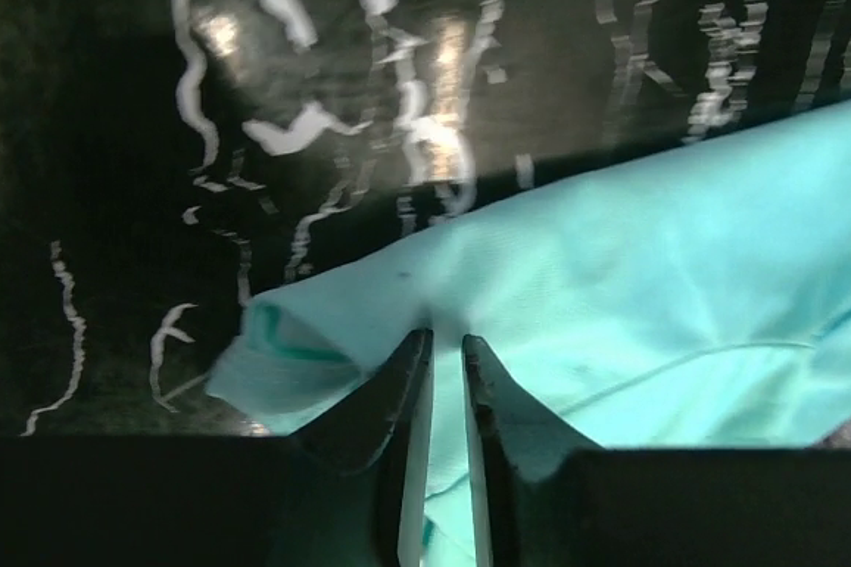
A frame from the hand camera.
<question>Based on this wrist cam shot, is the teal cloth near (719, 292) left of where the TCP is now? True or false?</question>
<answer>False.</answer>
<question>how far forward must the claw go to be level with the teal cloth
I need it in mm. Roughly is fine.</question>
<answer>Approximately 53 millimetres.</answer>
